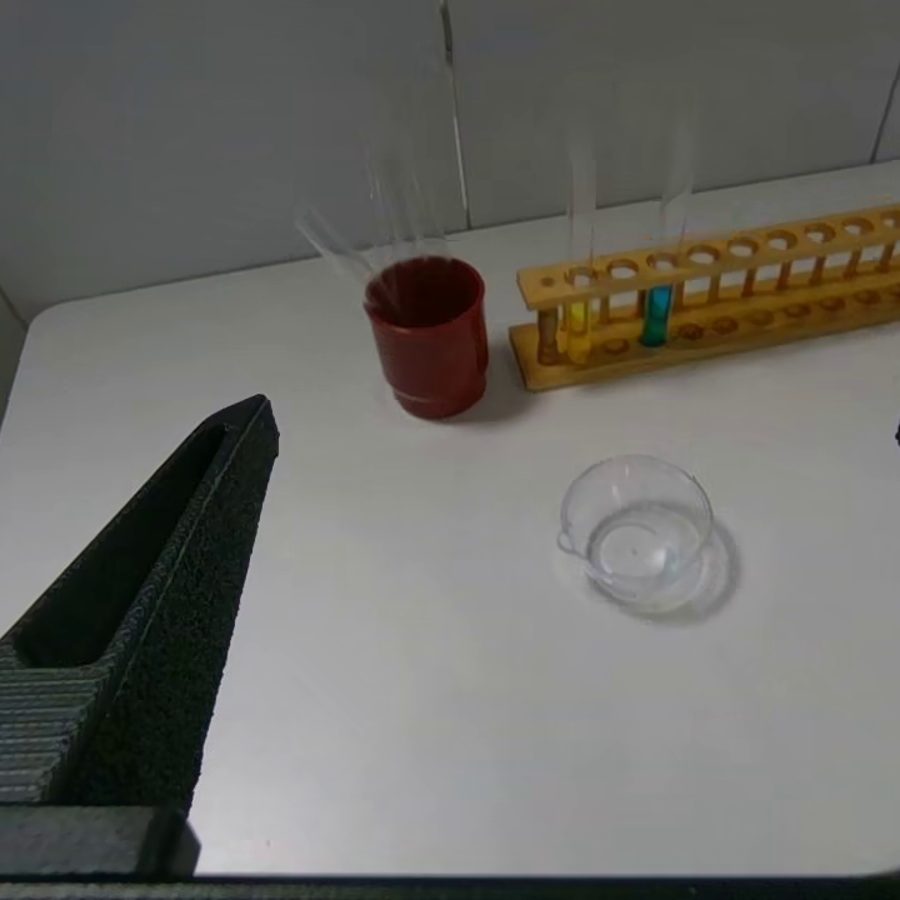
- Determine the distance from the container @ (639, 530) to the wooden rack @ (820, 268). A rough figure will do. Don't use digits.
- twenty-six centimetres
- Say which is more distant from the camera: the dark red cup @ (428, 331) or the wooden rack @ (820, 268).
- the wooden rack
- What distance separates the container @ (639, 530) from the camera? A rough figure will do. Don't use digits.
- fifty centimetres
- Can I get the width of the container @ (639, 530)? A rough figure will do. Don't use digits.
- nine centimetres
